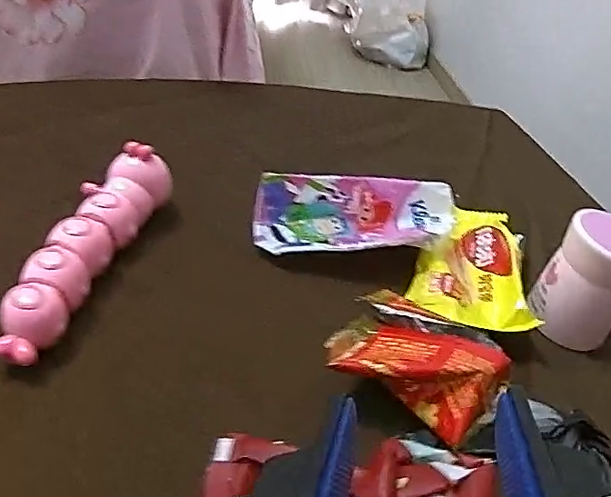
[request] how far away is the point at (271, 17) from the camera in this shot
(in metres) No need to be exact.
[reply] 2.15 m
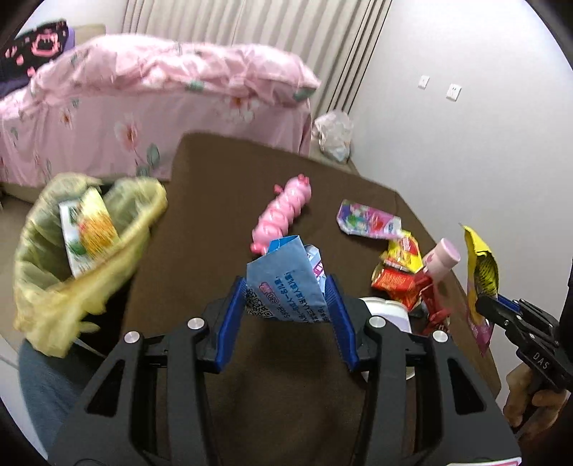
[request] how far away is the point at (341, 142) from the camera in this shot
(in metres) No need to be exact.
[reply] 1.77 m
